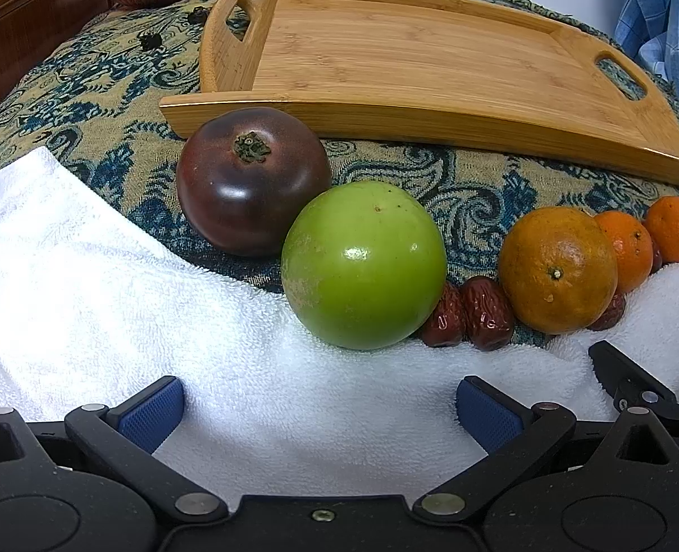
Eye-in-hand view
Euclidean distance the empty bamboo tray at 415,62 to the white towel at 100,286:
251 mm
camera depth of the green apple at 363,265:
127 mm
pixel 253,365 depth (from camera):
142 mm
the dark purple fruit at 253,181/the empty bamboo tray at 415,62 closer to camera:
The dark purple fruit
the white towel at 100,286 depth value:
148 mm
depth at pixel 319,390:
143 mm
